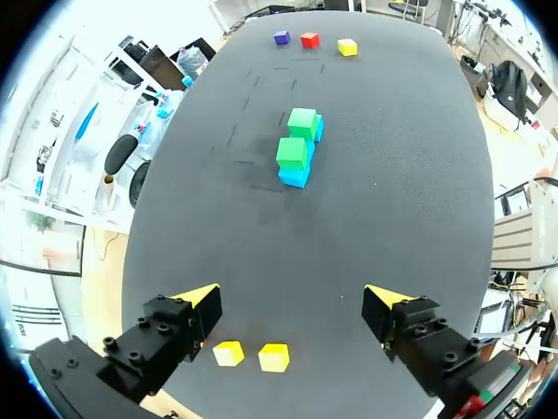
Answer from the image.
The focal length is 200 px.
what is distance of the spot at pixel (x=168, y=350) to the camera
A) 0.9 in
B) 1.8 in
B)
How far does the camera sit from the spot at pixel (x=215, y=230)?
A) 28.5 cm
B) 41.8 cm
A)
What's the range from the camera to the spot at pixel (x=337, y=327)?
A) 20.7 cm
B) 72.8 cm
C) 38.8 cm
A)
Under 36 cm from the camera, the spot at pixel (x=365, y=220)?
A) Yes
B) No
A)
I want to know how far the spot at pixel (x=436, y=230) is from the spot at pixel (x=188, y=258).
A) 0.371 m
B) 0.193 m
A)
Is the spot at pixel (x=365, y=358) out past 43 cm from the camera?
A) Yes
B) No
B)
